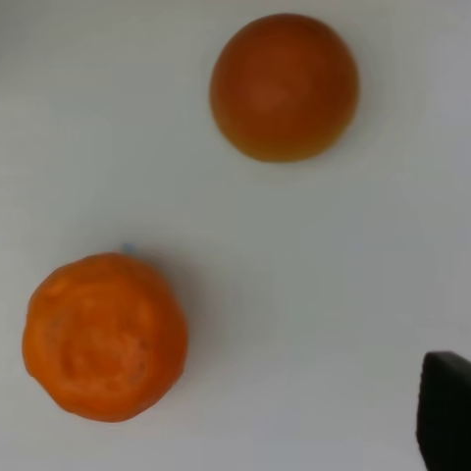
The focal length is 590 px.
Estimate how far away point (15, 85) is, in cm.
31.8
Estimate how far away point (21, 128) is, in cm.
31.6
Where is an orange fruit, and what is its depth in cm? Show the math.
Pixel: (105, 338)
Endpoints: (50, 275), (162, 396)
Size in pixels = √((162 - 50)² + (396 - 275)²) = 165 px
Physical size ≈ 7.3 cm
Distance = focal length · physical size / size in pixels = 590 · 7.3 / 165 = 26.1 cm
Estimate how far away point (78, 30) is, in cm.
31.8
